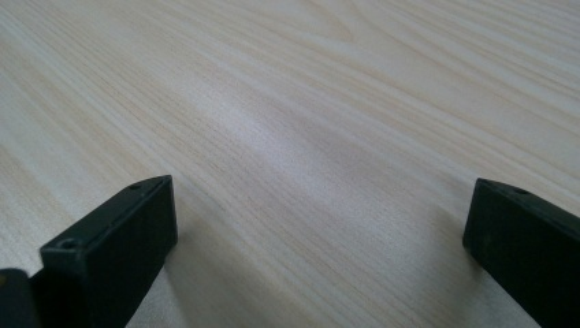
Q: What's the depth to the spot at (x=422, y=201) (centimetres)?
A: About 10.3 cm
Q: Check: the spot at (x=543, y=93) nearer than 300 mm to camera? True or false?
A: True
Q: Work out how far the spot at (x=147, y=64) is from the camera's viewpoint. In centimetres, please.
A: About 13.2 cm
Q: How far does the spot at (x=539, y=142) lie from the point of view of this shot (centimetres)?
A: About 11.4 cm
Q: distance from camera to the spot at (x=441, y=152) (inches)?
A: About 4.4 in
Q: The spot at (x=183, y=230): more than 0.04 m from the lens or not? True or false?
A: True
